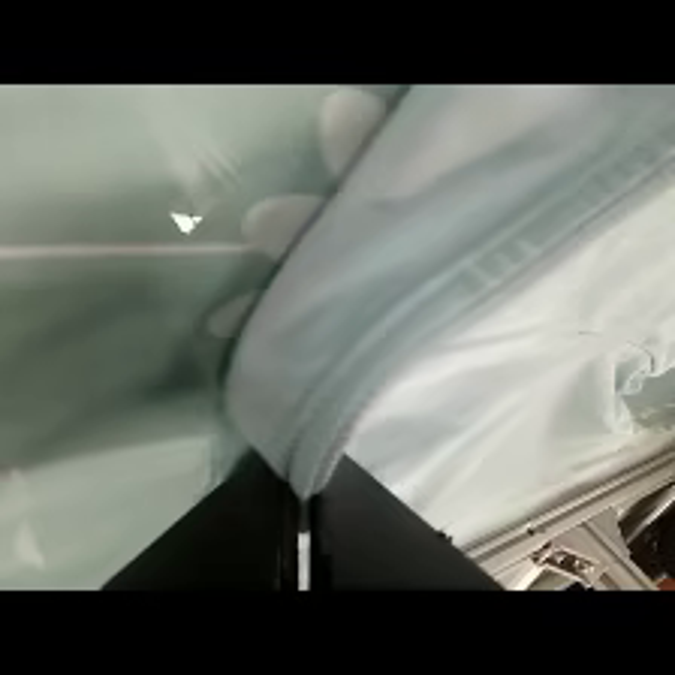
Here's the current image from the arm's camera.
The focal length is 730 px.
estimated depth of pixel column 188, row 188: 0.109 m
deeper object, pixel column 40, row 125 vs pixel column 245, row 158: pixel column 245, row 158
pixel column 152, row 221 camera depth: 0.109 m
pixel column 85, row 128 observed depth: 0.094 m
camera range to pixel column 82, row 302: 0.112 m
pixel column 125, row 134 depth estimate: 0.097 m
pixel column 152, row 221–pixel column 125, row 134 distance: 0.015 m
